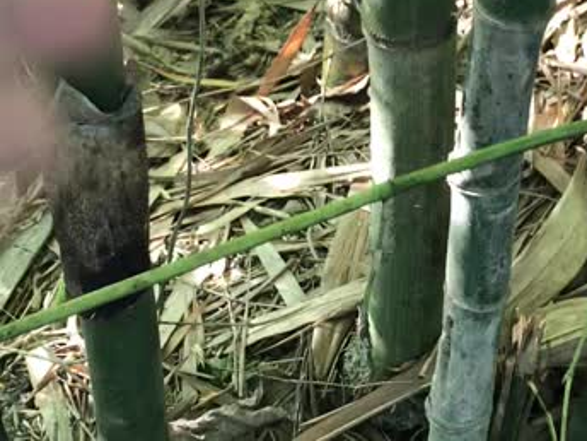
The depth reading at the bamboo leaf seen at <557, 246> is 158 centimetres.
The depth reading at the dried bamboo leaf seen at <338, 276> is 163 centimetres.
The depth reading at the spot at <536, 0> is 113 centimetres.
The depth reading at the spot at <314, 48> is 188 centimetres.
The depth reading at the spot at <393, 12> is 134 centimetres.
